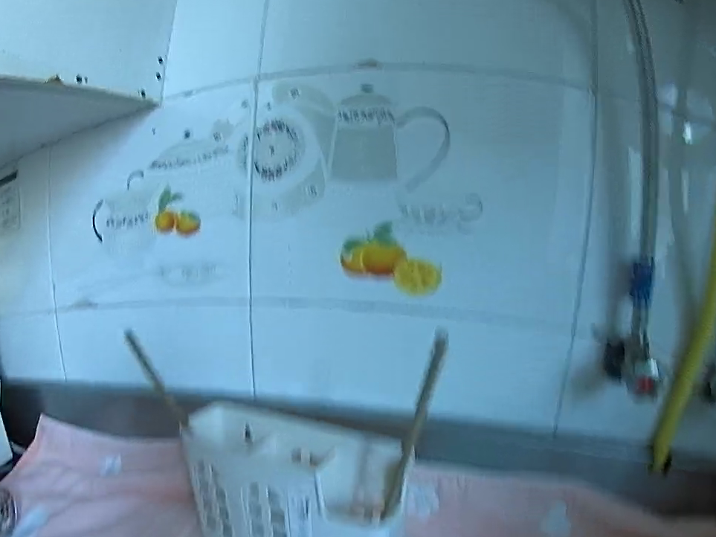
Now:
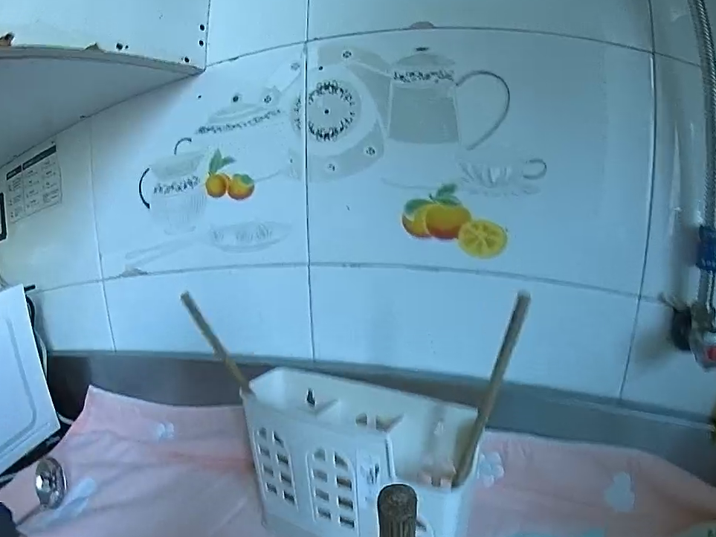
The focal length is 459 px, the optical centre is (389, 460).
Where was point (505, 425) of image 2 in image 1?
[442, 457]
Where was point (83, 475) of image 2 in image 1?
[33, 506]
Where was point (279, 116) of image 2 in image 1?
[226, 154]
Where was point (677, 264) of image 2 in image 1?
[611, 297]
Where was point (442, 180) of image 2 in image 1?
[380, 219]
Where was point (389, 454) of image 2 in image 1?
[318, 489]
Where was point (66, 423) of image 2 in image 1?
[18, 452]
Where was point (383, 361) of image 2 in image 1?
[321, 397]
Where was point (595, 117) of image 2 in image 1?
[532, 155]
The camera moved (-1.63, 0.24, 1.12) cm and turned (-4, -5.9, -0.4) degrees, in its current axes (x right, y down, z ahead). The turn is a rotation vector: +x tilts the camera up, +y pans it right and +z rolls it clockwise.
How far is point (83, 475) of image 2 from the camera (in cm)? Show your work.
Same point in image 1: (33, 506)
Lens distortion: too large to triangulate
Estimated depth ~ 48.8 cm
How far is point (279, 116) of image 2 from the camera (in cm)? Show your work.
Same point in image 1: (226, 154)
Lens distortion: too large to triangulate
Estimated depth ~ 35.6 cm
